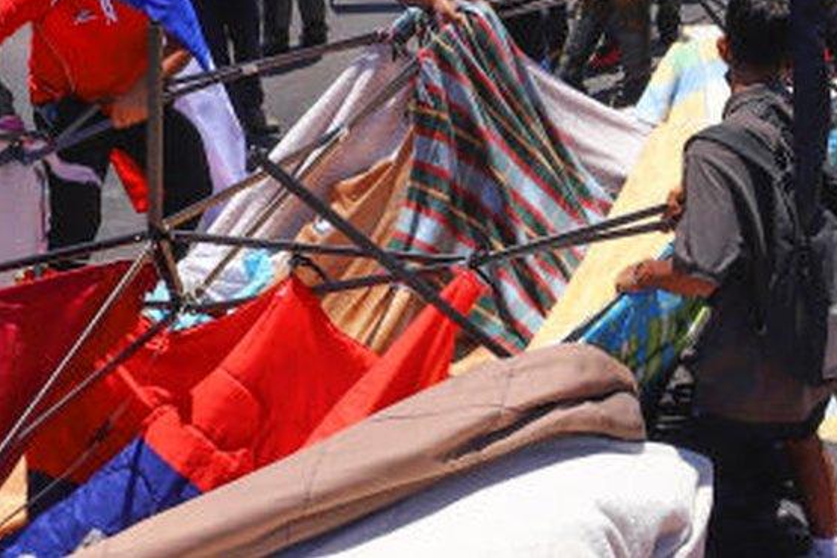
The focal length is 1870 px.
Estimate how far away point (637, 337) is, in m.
4.34
